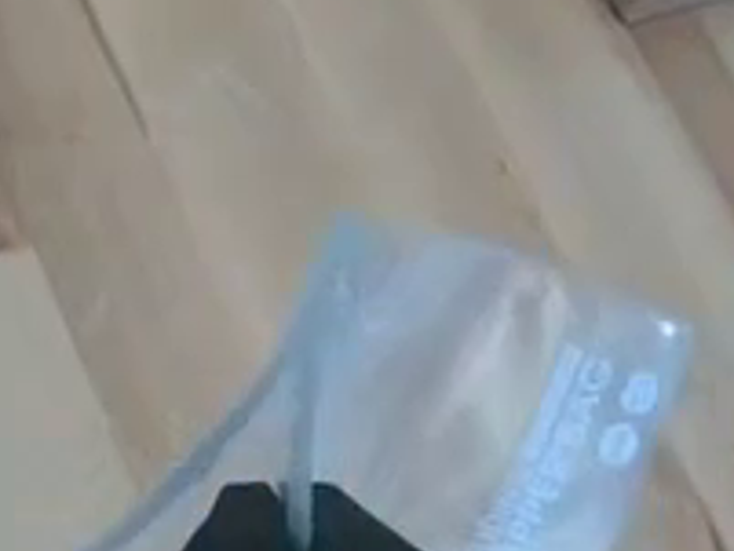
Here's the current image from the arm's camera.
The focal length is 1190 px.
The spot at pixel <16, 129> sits 0.26 metres from the camera.
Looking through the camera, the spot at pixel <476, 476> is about 0.28 metres away.
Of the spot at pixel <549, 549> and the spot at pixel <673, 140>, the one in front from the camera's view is the spot at pixel <549, 549>.
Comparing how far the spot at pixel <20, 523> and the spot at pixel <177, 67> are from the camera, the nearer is the spot at pixel <20, 523>.
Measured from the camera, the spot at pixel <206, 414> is 0.26 metres away.
